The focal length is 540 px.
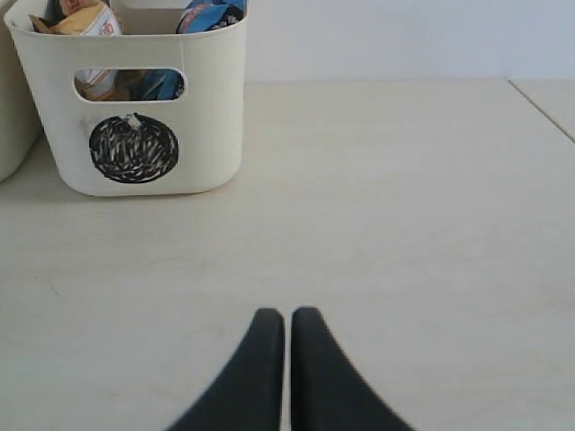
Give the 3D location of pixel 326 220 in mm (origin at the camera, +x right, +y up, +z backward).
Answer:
(32, -5, -447)

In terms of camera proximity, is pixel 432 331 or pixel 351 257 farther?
pixel 351 257

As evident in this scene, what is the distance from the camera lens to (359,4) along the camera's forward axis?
626 millimetres

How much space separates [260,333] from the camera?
0.103 meters

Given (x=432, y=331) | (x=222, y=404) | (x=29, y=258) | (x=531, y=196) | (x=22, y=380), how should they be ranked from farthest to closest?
(x=531, y=196), (x=29, y=258), (x=432, y=331), (x=22, y=380), (x=222, y=404)

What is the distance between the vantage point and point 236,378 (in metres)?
0.086

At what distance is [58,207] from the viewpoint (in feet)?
1.490

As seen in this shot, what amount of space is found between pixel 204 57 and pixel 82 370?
224mm

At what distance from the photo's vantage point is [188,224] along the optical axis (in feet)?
1.445

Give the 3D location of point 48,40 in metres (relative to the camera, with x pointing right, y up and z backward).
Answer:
(-0.162, 0.119, -0.369)

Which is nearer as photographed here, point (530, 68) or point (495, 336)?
point (495, 336)

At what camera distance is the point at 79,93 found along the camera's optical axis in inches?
16.10

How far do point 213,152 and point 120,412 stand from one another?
220mm

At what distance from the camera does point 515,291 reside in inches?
15.19

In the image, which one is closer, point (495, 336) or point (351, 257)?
point (495, 336)

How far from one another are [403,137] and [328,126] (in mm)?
80

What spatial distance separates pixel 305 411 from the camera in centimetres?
8.2

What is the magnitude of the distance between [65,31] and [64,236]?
0.511ft

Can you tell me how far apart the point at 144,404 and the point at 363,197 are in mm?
253

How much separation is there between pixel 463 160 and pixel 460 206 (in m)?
0.082

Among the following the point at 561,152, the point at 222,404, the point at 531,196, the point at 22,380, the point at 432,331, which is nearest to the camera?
the point at 222,404

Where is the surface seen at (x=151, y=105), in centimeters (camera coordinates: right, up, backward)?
(-10.2, 8.3, -40.8)

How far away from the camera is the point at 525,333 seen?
0.355 meters
